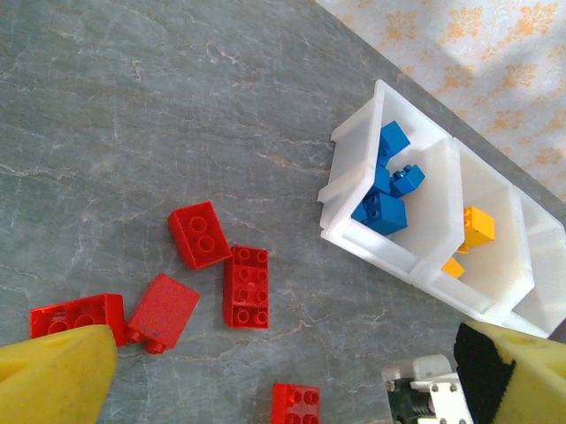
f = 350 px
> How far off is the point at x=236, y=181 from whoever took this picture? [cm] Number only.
32.4
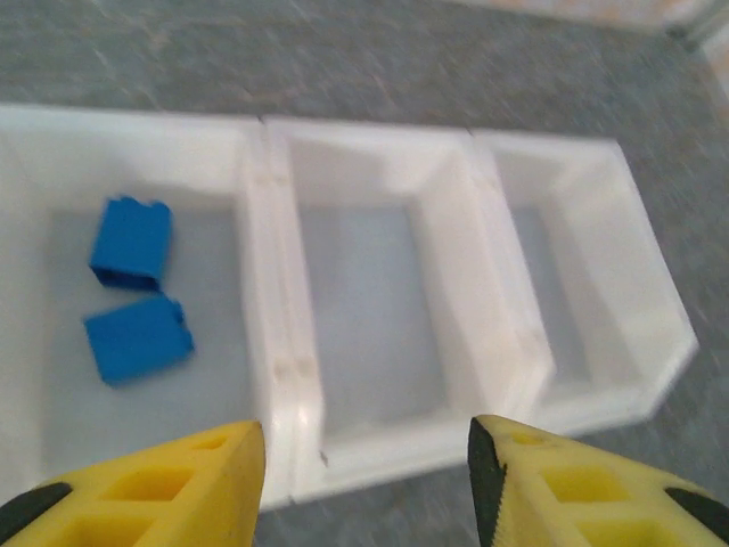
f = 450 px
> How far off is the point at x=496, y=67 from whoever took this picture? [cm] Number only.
41.6
